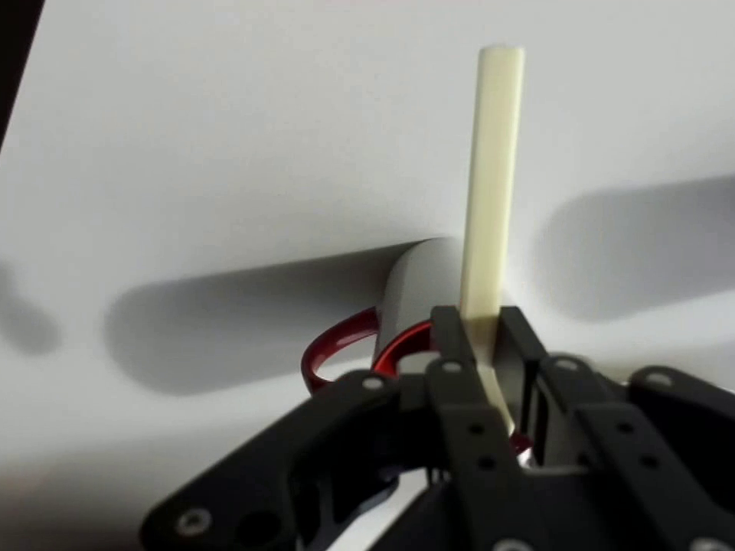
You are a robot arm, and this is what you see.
The range from the camera to the cream spoon located at (493, 184) is 144 mm.
Comparing how far the surface at (60, 350) and the surface at (667, 460) are from the camera, the nearer is the surface at (667, 460).
Looking through the camera, the surface at (74, 166) is about 333 mm away.
